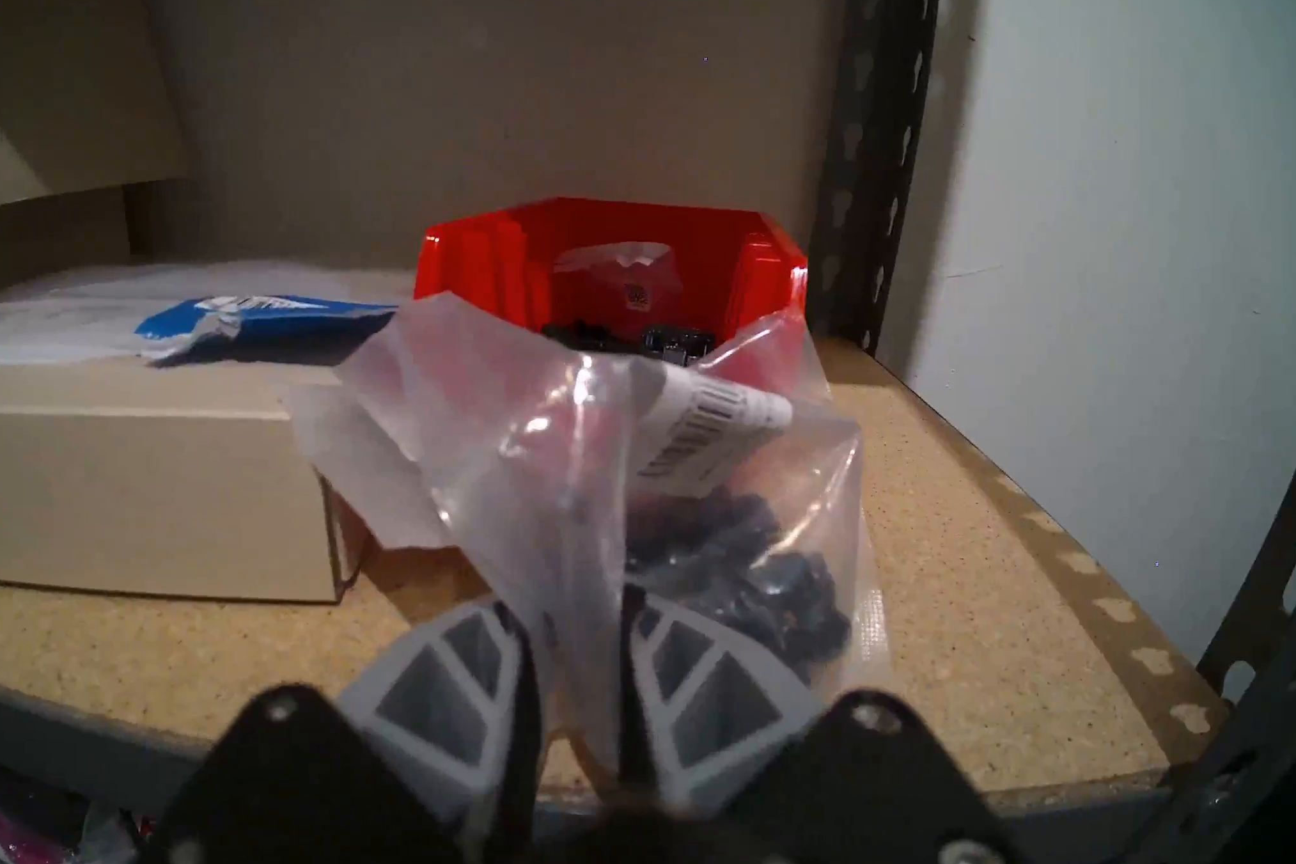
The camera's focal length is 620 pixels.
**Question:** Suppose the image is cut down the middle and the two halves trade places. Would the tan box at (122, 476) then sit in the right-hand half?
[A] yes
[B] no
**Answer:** [A]

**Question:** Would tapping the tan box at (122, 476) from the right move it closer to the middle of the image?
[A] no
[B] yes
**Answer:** [A]

